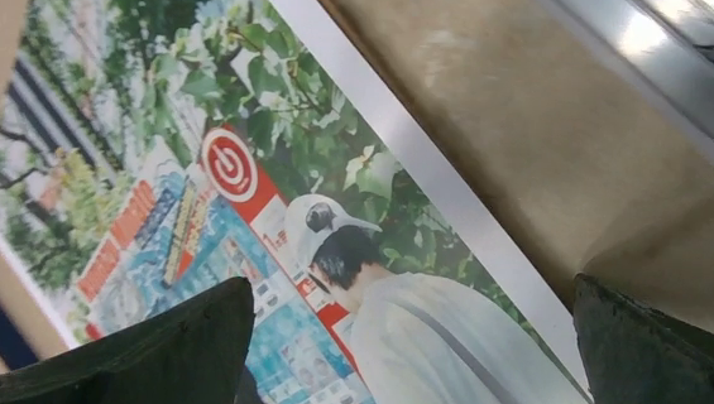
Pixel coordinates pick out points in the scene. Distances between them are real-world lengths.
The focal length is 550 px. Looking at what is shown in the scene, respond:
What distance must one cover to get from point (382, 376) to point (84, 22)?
181 mm

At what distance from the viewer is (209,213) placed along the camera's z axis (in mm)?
223

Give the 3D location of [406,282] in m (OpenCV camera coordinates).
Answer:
(0.016, 0.025, 0.175)

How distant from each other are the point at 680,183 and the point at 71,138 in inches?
9.99

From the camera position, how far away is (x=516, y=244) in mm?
148

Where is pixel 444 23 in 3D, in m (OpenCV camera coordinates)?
(0.022, -0.046, 0.138)

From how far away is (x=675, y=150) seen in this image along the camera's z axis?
0.116m

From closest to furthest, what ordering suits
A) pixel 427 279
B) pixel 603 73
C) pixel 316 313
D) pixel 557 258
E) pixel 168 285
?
1. pixel 603 73
2. pixel 557 258
3. pixel 427 279
4. pixel 316 313
5. pixel 168 285

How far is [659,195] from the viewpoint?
12.0 centimetres

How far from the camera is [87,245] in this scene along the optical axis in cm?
29.2

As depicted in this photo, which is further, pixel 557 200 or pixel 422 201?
pixel 422 201

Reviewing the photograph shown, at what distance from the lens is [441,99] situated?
0.146m

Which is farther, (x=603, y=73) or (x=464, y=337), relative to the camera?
(x=464, y=337)

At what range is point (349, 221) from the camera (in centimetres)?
18.0

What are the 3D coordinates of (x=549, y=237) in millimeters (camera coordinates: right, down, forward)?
(51, 10, 141)

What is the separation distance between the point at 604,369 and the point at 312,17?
0.395 feet

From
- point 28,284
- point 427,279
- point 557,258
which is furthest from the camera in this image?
point 28,284

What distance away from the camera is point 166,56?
0.673 ft

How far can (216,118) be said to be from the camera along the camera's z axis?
200mm

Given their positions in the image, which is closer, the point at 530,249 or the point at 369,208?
the point at 530,249

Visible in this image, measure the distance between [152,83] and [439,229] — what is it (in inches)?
4.99

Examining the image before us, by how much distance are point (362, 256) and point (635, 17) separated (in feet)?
0.356
